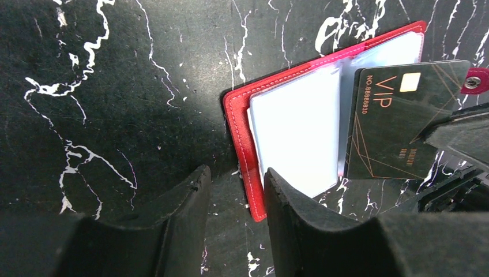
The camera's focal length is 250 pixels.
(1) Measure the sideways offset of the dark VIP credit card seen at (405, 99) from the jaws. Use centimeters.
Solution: right 10.1 centimeters
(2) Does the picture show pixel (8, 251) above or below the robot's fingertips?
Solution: below
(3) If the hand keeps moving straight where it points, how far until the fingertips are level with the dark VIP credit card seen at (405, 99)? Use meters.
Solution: ~0.031 meters
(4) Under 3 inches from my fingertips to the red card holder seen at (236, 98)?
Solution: yes
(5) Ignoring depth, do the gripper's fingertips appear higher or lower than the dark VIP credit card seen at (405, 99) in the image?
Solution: lower
